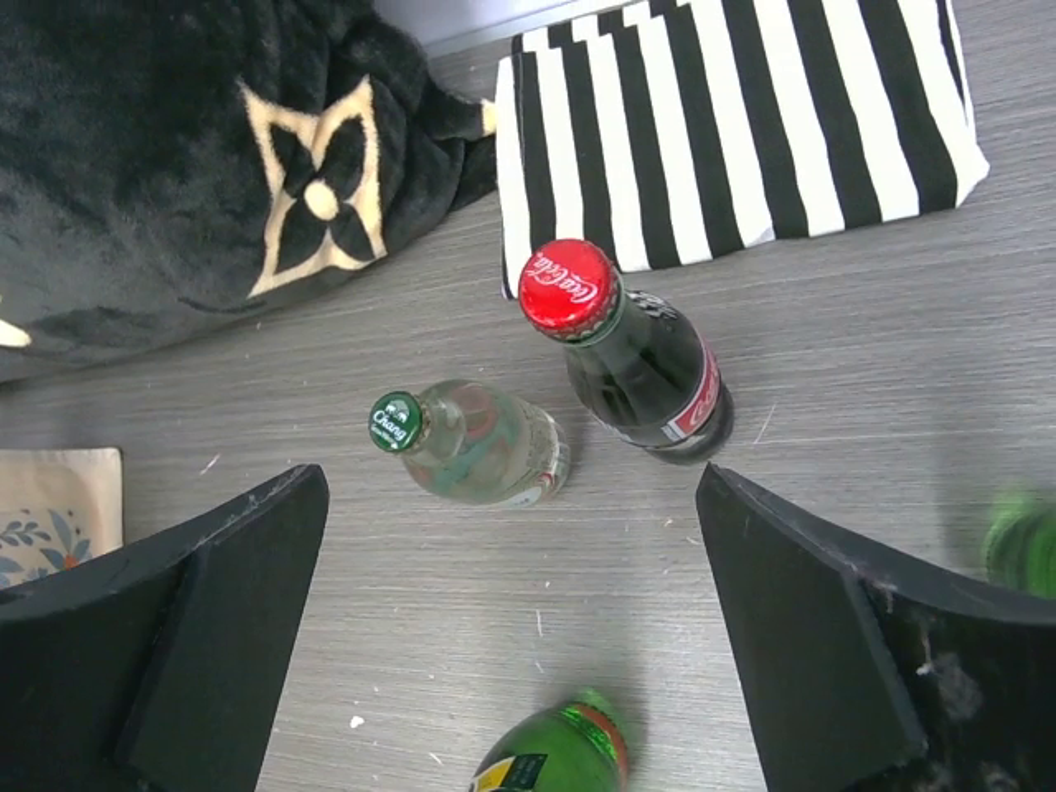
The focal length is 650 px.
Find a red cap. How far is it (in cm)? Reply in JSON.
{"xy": [570, 281], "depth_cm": 17.3}
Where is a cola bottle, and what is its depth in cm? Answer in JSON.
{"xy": [644, 370], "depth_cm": 22.1}
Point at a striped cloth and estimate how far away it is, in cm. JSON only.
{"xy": [677, 132], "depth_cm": 42.2}
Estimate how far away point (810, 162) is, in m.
0.383
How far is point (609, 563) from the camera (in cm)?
39.8
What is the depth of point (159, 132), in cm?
33.9
